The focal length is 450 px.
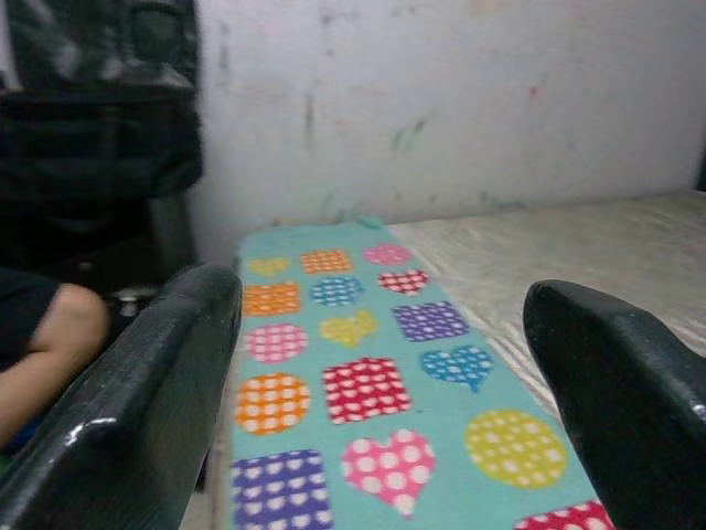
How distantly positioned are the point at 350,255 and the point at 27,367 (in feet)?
2.373

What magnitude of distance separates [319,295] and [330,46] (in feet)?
2.353

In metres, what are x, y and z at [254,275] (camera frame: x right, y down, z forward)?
(-0.252, 0.032, 1.084)

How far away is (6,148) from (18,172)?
0.154 feet

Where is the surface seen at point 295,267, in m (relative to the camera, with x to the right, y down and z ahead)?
(-0.159, 0.014, 1.120)

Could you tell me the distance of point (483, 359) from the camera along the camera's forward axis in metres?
0.775

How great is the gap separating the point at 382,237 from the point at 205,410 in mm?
1231

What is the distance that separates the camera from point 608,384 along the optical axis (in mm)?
72

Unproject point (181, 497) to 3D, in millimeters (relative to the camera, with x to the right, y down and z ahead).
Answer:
(-29, 38, 73)

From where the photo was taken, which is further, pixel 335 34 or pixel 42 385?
pixel 335 34

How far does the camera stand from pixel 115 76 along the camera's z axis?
3.698ft

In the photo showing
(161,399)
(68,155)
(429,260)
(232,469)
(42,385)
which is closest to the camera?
(161,399)

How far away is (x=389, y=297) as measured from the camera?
984 millimetres

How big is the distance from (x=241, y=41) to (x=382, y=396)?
1004mm

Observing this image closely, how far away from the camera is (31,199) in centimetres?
87.1

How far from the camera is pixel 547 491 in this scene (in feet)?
1.754

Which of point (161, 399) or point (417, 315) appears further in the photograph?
point (417, 315)

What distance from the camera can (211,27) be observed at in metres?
1.167

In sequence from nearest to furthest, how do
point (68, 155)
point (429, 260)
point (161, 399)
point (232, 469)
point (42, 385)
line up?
1. point (161, 399)
2. point (232, 469)
3. point (42, 385)
4. point (68, 155)
5. point (429, 260)

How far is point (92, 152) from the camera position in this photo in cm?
86.9

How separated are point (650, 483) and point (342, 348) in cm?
76.5

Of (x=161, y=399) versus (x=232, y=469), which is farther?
(x=232, y=469)

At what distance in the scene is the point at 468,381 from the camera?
2.374ft
